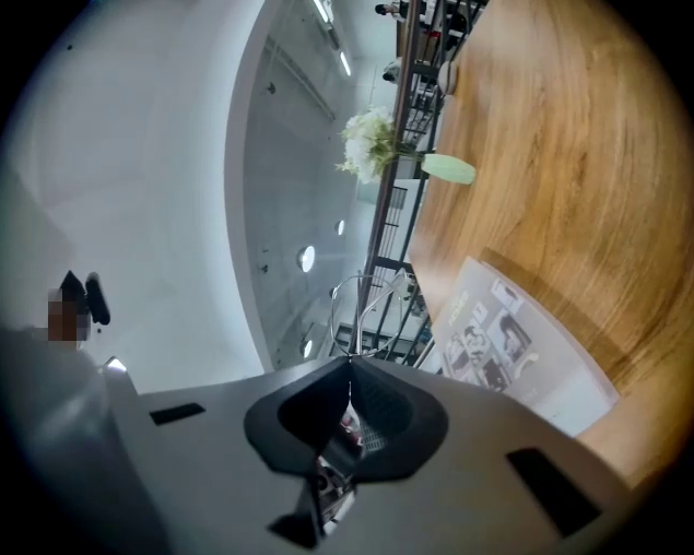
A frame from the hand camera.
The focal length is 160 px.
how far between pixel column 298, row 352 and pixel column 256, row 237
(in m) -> 3.74
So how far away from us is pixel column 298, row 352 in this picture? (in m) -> 4.89
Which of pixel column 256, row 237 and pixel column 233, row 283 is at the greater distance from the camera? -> pixel column 256, row 237
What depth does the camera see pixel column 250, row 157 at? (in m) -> 2.17
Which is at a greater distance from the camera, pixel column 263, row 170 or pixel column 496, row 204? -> pixel column 263, row 170
